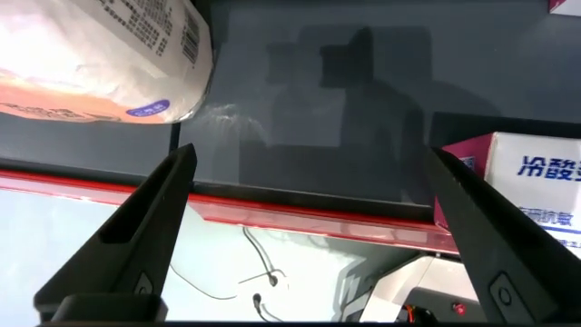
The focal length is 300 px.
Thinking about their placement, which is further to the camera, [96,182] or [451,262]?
[451,262]

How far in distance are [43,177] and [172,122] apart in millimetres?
115

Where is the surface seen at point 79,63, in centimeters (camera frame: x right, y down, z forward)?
(-8.6, -4.3, 12.1)

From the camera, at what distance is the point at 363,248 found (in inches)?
40.80

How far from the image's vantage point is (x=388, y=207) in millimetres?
173

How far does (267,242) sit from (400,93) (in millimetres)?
988

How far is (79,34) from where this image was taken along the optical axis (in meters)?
0.109

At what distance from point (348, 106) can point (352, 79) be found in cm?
1.7

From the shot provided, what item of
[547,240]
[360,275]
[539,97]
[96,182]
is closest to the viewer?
[547,240]

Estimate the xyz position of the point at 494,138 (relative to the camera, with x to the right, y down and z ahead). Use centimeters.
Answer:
(7.7, -1.1, 11.0)

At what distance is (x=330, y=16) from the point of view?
186 millimetres

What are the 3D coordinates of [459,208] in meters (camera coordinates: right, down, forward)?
(0.058, 0.014, 0.101)

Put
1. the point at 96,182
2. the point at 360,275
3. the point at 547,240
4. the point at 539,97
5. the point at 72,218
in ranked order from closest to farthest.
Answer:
1. the point at 547,240
2. the point at 539,97
3. the point at 96,182
4. the point at 360,275
5. the point at 72,218

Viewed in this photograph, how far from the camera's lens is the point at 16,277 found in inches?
50.90

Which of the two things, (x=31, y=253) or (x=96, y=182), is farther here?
(x=31, y=253)

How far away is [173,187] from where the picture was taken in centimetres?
10.7

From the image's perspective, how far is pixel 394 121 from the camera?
0.174 metres

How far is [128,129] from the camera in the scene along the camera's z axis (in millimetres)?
204

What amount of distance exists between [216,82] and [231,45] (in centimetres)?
2.6

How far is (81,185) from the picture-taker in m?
0.211

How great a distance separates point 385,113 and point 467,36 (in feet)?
0.209

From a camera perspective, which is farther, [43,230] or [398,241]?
[43,230]

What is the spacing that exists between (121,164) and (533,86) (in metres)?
0.257
